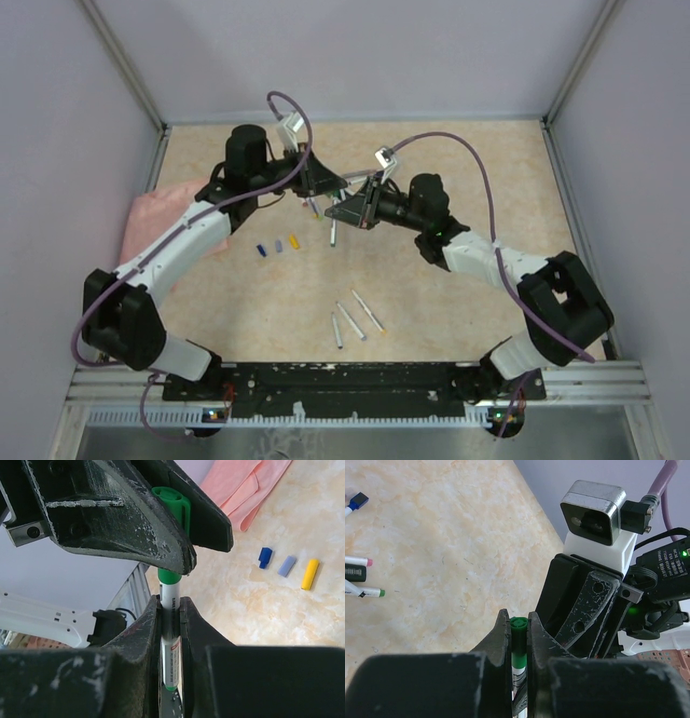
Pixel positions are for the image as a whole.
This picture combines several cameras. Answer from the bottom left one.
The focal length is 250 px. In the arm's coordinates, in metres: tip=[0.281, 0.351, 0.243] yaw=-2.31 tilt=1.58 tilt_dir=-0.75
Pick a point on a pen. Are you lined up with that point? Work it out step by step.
Pen: at (170, 616)
Going straight down, the gripper lands at: (174, 600)
Error right in the picture ≈ 0.012 m
Error up in the picture ≈ -0.020 m
Picture right, in the arm's axes = (cos(yaw), sin(yaw)) = (cos(-2.31), sin(-2.31)) = (-0.674, -0.739)
Picture up, in the arm's axes = (-sin(yaw), cos(yaw)) = (0.739, -0.674)
Move = error right * picture right + error up * picture up = 0.012 * (-0.674, -0.739) + (-0.020) * (0.739, -0.674) = (-0.023, 0.005) m
New position = tip + move = (0.281, 0.351) + (-0.023, 0.005) = (0.258, 0.356) m
Distance to move = sqrt((-0.023)^2 + 0.005^2) = 0.024 m
Lined up (within 0.02 m)? 0.024 >= 0.02, so no
